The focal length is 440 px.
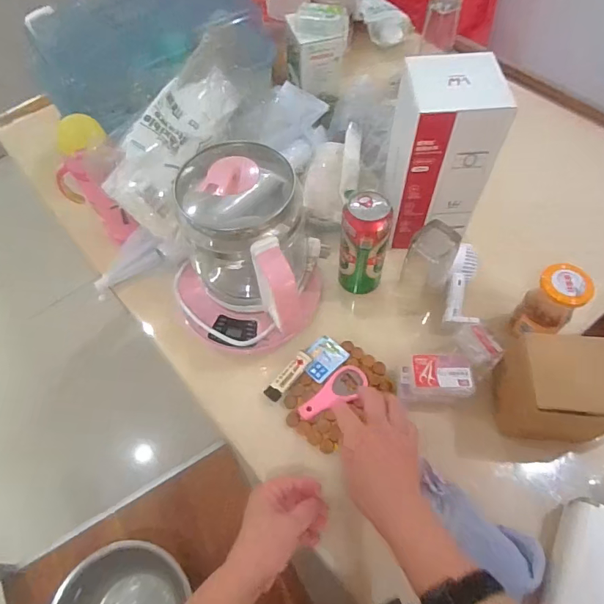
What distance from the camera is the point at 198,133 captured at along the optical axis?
0.621 metres

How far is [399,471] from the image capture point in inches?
16.91

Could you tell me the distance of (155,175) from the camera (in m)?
0.575

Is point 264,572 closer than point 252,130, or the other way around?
point 264,572

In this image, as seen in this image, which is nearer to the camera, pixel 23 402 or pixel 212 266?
pixel 212 266

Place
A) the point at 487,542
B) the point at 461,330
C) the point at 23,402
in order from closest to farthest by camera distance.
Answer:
1. the point at 487,542
2. the point at 461,330
3. the point at 23,402

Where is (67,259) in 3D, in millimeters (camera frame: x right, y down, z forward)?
(-805, -144, 1509)

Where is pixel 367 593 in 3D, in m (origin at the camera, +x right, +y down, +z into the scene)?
(0.069, 0.305, 0.461)

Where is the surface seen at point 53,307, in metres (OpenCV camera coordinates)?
(-0.861, 0.019, 1.524)

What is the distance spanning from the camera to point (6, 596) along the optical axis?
2.534 feet

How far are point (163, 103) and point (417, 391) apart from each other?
0.497 meters

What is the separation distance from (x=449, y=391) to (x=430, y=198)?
0.269 metres

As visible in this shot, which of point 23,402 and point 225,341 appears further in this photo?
point 23,402

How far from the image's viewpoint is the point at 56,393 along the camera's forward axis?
145.3cm

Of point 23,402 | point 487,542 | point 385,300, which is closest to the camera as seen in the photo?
point 487,542

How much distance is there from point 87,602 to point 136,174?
70.5 centimetres

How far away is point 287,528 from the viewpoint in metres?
0.446

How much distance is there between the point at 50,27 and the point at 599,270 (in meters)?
1.083

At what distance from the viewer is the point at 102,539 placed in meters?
0.836

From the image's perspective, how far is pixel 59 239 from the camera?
4.857 ft

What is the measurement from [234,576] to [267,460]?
0.527ft

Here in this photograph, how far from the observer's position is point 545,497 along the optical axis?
1.751 ft

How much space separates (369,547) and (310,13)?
83.0 cm
